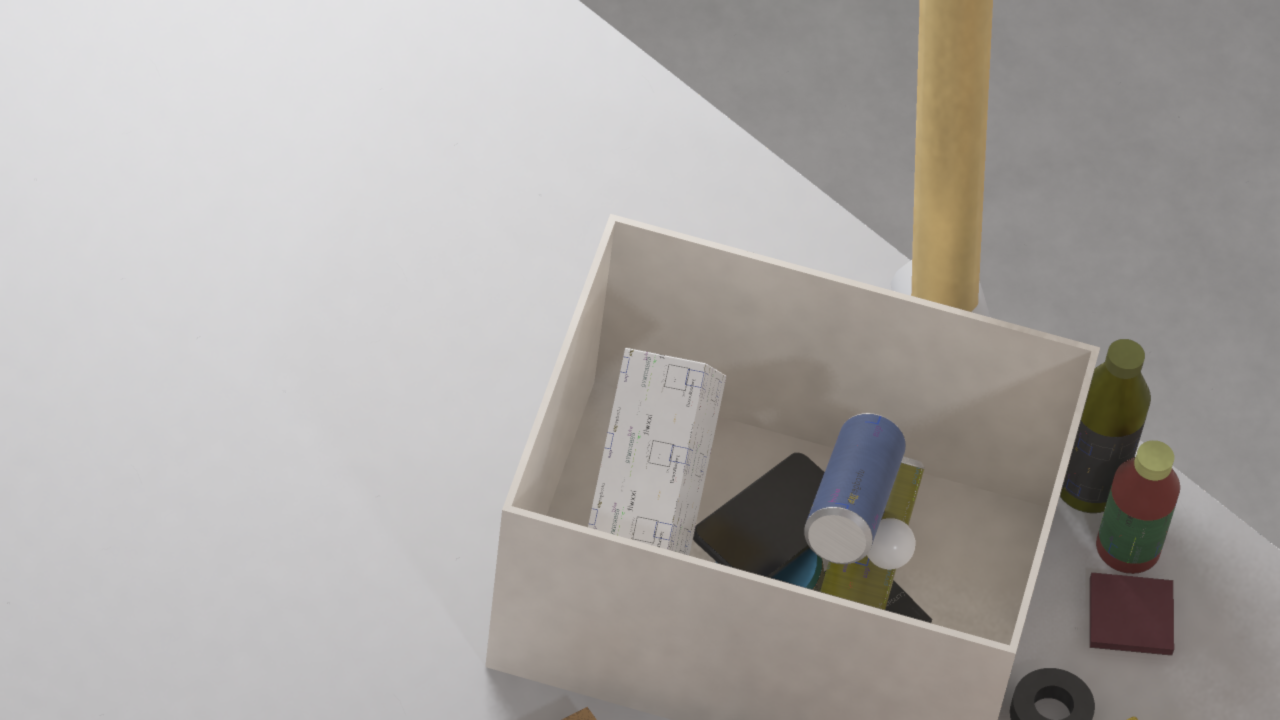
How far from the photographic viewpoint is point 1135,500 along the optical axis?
373.0 centimetres

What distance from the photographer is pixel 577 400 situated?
12.401 feet

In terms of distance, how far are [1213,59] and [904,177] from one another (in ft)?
1.267

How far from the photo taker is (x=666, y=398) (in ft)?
11.766

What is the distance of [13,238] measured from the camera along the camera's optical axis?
3910 millimetres

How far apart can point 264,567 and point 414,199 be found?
1.303 ft

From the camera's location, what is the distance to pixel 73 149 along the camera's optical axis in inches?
156.35

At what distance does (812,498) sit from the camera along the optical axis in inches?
146.76

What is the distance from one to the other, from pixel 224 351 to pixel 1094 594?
2.433ft

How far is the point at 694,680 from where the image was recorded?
11.914 ft

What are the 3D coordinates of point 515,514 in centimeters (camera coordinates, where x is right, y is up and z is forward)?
(-9.4, -11.6, 352.2)

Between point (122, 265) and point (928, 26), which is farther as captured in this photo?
point (122, 265)

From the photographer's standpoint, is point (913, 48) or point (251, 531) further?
point (913, 48)

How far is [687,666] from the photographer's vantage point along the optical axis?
3.619 metres

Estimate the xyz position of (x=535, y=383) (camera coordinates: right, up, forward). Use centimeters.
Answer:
(-8.6, -1.9, 386.7)

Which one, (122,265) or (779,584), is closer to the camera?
(779,584)

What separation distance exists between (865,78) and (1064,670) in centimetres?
134.7
